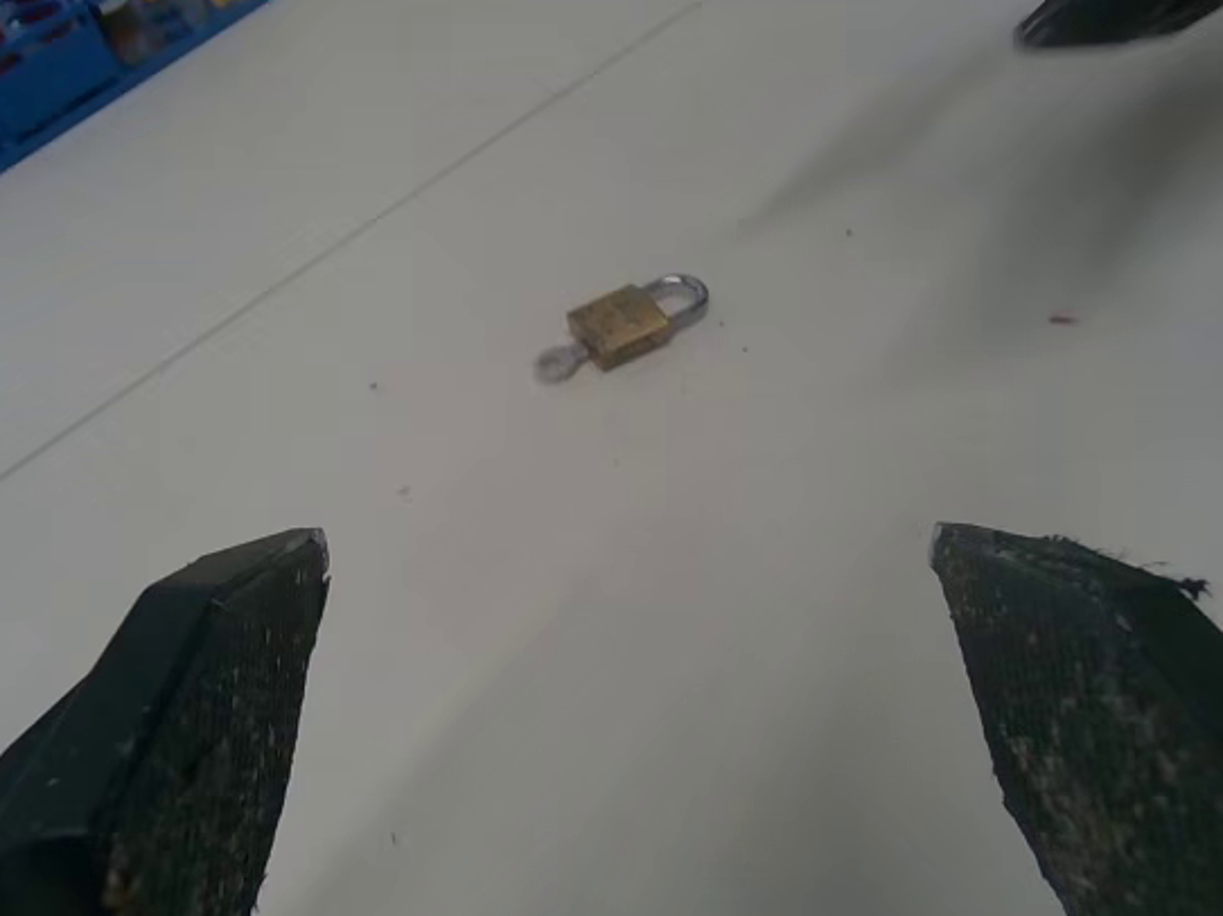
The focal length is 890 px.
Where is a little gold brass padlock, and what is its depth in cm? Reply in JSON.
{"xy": [619, 326], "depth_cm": 25.6}
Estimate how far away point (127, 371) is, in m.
0.307
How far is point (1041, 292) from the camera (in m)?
0.243
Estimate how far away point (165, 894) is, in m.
0.062
